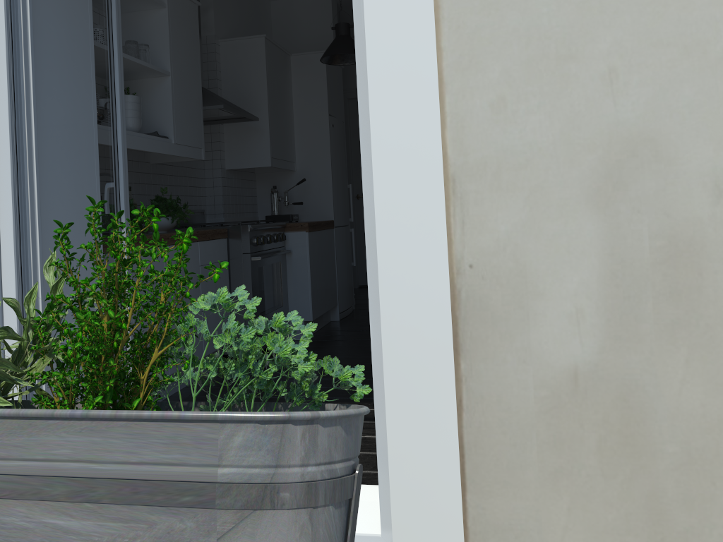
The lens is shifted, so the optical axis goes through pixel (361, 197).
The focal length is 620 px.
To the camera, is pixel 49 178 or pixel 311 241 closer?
pixel 311 241

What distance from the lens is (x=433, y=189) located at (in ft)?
5.03

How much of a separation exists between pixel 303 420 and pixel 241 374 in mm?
120

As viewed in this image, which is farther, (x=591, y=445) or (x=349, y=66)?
(x=349, y=66)

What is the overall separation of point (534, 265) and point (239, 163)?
380 centimetres

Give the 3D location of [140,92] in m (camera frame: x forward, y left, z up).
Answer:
(3.72, 1.32, 0.63)

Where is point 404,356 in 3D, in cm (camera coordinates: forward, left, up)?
(154, -11, -40)

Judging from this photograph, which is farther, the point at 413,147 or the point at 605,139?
the point at 413,147

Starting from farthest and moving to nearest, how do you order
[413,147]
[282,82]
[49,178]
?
[49,178]
[282,82]
[413,147]

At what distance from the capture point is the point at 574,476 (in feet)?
4.49

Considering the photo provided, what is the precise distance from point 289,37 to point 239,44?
1344mm

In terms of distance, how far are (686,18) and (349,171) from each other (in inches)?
252

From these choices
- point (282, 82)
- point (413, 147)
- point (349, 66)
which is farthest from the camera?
point (349, 66)

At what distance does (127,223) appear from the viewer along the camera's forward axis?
2.50m

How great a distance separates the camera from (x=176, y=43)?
3779 mm

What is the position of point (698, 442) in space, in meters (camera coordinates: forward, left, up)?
(1.32, -0.72, -0.52)

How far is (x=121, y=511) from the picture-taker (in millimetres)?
500

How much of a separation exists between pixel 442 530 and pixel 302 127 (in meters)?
4.29

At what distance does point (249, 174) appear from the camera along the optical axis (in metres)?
5.43

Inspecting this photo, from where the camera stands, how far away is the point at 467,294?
1.42 metres

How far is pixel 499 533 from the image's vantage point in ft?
4.59

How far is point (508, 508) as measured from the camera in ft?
4.59

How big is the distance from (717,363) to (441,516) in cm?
73
